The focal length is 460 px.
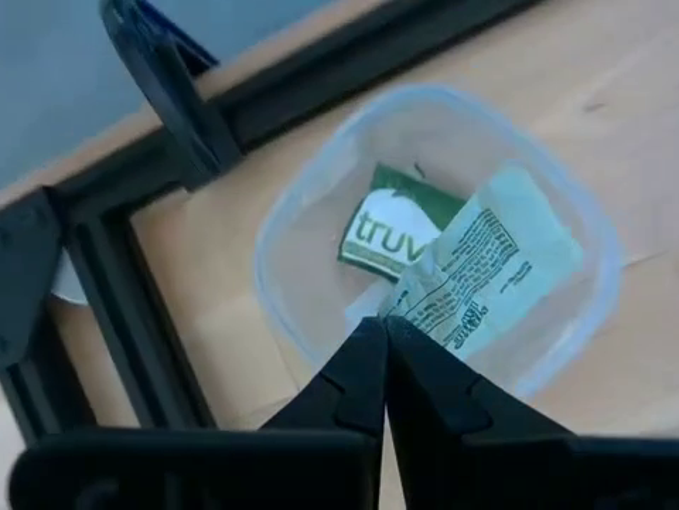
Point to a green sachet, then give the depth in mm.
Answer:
(386, 228), 162 mm

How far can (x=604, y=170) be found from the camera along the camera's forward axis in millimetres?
166

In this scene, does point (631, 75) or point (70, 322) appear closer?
point (631, 75)

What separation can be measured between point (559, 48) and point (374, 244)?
0.320 ft

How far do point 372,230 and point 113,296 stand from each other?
10.6cm

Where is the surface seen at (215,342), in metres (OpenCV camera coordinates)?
(-0.053, 0.037, 0.192)

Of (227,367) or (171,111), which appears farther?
(227,367)

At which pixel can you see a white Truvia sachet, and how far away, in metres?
(485, 269), 0.120 metres

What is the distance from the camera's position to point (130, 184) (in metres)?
0.175

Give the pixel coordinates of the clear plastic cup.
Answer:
[436, 241]

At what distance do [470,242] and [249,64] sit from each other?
11.0 centimetres

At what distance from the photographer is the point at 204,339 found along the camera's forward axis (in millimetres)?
193

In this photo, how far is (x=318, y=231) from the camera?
6.92 inches

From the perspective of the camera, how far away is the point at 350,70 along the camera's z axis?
0.163m

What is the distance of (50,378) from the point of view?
0.618ft

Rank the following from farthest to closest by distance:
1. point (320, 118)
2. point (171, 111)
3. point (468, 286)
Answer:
point (320, 118) > point (171, 111) > point (468, 286)

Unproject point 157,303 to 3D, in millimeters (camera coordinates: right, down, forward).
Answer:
(-77, 21, 190)

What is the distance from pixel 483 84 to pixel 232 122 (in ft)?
0.308

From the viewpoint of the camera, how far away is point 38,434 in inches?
7.30

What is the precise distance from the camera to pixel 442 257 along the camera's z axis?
123 millimetres
